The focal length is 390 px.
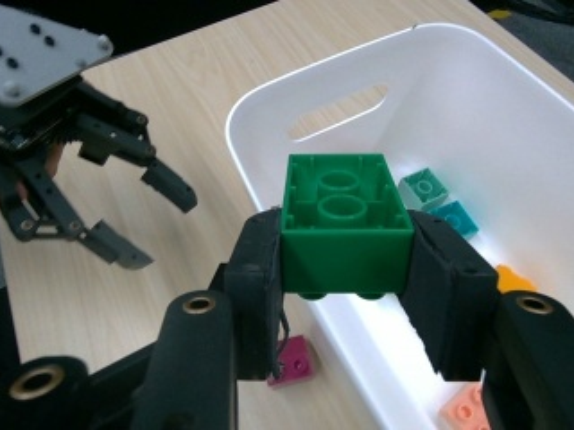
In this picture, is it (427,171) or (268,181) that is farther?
(427,171)

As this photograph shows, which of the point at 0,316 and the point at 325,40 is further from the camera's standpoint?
the point at 325,40

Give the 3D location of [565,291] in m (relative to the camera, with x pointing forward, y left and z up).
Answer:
(0.265, -0.199, -0.054)

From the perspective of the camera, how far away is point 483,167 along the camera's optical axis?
0.290 m

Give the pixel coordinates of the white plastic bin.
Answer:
(556,135)

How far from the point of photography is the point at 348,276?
0.092 meters

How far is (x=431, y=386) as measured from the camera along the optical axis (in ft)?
0.909

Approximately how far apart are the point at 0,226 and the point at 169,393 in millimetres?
408

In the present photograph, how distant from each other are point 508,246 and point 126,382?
0.314m

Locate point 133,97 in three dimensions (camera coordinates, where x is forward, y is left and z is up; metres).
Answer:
(0.444, 0.171, 0.131)

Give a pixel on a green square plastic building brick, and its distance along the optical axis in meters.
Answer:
[341,221], 0.091 meters

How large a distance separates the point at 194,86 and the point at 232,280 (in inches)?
16.38

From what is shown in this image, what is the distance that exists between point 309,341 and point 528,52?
41.9cm

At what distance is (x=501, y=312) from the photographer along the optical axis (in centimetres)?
6.6

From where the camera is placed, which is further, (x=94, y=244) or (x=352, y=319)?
(x=352, y=319)

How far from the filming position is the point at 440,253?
7.7 cm

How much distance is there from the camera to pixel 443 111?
0.294 meters

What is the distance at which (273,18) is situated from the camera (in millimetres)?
498

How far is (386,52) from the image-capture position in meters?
0.253
